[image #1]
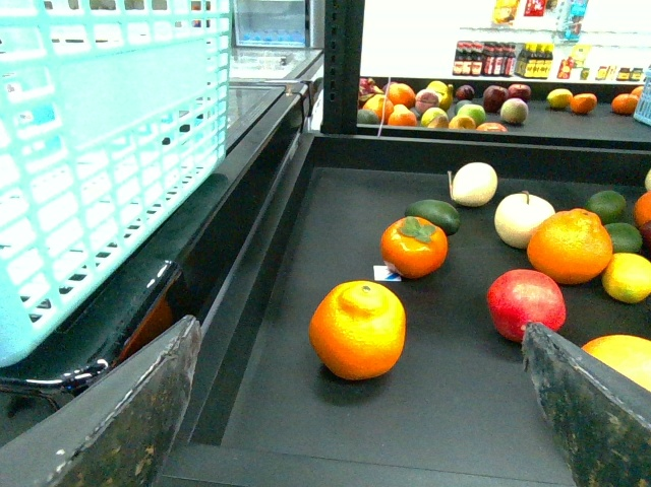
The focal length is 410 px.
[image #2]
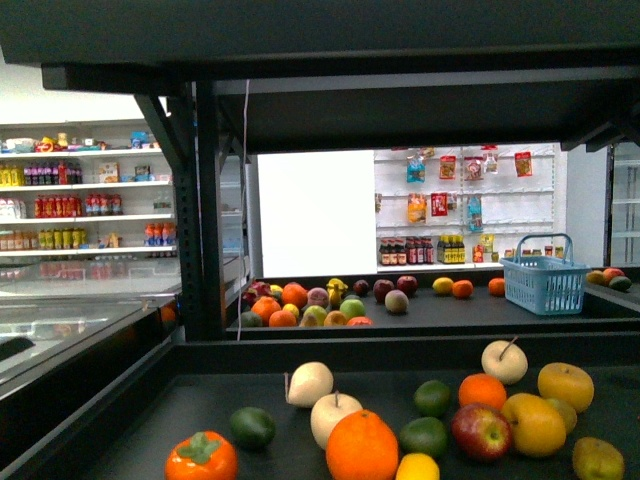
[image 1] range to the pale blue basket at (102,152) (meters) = 0.235
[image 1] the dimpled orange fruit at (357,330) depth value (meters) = 0.383
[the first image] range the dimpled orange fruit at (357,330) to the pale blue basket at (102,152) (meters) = 0.256
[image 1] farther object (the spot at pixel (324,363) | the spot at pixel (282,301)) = spot at pixel (282,301)
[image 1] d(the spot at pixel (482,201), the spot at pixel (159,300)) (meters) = 0.641
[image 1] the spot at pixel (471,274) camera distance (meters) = 0.592
